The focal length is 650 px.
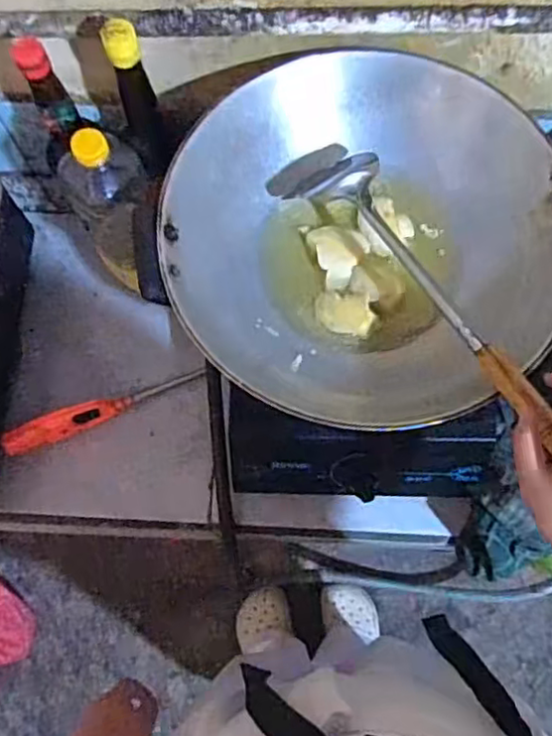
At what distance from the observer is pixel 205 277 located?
25.01 inches

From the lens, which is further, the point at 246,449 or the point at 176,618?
the point at 176,618

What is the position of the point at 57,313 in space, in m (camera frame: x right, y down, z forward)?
(-0.272, -0.063, 0.813)

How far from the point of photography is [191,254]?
24.83 inches

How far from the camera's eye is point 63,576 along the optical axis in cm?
128.7

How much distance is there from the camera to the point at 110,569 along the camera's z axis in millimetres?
1299

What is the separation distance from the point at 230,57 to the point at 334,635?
38.33 inches

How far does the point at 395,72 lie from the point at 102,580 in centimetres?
107.0

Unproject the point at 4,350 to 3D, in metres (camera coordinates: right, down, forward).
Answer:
(-0.322, -0.017, 0.772)

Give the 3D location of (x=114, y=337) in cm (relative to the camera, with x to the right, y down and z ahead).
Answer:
(-20.2, -3.3, 81.5)

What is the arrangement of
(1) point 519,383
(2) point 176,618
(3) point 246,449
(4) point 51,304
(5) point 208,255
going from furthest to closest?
(2) point 176,618
(4) point 51,304
(3) point 246,449
(5) point 208,255
(1) point 519,383

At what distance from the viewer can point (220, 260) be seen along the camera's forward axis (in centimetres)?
65.7

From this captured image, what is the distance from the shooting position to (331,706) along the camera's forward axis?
406 millimetres

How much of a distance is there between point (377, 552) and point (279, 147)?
0.88 m

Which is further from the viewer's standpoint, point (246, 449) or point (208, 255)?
point (246, 449)

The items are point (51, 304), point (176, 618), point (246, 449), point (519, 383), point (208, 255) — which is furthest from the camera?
point (176, 618)

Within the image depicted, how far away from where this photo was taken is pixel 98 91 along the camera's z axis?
76.2cm

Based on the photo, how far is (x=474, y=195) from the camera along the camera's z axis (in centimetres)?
66.4

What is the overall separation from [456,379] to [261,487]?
9.72 inches

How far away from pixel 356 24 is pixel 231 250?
235mm

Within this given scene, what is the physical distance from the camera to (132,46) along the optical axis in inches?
23.75

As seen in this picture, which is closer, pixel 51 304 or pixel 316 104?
pixel 316 104

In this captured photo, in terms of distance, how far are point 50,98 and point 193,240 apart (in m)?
0.20
